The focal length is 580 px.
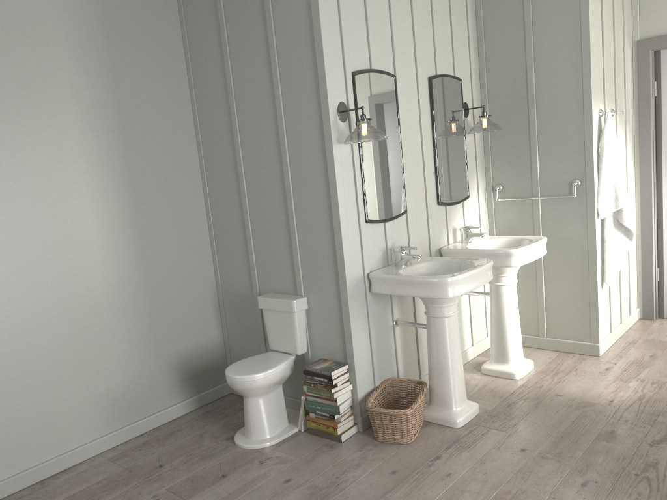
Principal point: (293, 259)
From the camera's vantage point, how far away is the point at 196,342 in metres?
3.91

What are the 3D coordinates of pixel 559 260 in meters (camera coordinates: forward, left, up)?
(4.11, -1.90, -0.01)

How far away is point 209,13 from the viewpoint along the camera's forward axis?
11.6 feet

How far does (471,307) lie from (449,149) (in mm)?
1168

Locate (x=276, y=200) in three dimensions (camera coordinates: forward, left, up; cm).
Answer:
(345, 10, 35)

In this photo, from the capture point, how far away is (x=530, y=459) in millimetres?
2837

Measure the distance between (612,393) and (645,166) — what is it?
204cm

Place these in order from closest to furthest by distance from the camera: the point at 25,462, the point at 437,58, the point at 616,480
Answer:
the point at 616,480, the point at 25,462, the point at 437,58

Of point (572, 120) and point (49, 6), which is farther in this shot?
point (572, 120)

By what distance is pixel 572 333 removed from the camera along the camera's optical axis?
4139mm

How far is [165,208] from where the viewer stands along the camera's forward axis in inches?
146

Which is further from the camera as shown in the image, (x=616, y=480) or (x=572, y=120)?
(x=572, y=120)

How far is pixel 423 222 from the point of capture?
147 inches

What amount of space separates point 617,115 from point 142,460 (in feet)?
13.0

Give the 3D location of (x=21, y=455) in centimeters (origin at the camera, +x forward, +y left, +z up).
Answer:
(311, 147, -106)

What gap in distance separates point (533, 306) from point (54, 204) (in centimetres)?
337

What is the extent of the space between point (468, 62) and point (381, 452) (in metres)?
2.77

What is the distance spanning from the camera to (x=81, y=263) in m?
3.31

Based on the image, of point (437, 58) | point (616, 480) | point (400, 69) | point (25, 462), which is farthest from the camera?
point (437, 58)

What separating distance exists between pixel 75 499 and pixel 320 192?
206 cm

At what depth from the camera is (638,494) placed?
8.10 ft

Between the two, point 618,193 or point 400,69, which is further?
point 618,193

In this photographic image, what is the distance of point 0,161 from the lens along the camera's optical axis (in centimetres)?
299
